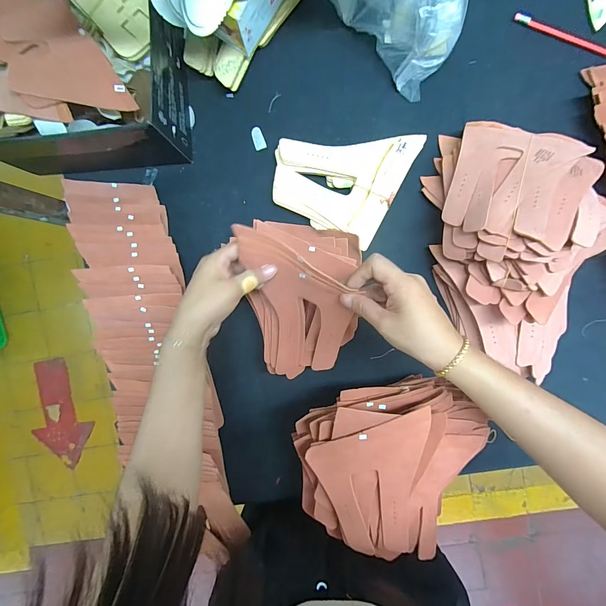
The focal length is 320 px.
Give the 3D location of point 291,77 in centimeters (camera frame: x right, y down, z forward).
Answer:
(-1.7, -32.5, 45.7)

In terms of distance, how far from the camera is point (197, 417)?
329mm

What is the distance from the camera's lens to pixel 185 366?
0.316 m

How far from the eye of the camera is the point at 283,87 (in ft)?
1.506

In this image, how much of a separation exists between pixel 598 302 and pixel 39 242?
1747 millimetres

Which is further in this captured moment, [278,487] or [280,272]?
[278,487]

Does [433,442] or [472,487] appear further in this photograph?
[472,487]

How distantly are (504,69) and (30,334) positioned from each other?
5.523ft

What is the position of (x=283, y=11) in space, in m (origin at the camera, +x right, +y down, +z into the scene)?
(-0.027, -0.401, 0.436)

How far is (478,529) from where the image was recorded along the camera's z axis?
4.079ft

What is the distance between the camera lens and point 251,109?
1.511 ft

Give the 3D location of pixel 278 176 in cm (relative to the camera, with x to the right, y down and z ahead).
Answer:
(-3.6, -18.0, 45.4)

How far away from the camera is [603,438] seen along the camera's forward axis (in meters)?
0.255

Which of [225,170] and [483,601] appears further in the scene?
[483,601]

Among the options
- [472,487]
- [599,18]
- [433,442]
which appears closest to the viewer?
[433,442]

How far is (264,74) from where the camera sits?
45.4 cm

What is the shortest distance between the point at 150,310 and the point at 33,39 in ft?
1.138

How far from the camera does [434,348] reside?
0.941ft

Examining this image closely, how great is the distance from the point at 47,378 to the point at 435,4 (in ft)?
5.451

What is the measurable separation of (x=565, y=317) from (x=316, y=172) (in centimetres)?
40.7

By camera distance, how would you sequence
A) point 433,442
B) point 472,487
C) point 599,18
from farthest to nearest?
1. point 472,487
2. point 599,18
3. point 433,442

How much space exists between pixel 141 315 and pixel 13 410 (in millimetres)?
1326

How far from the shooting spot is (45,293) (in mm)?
1292
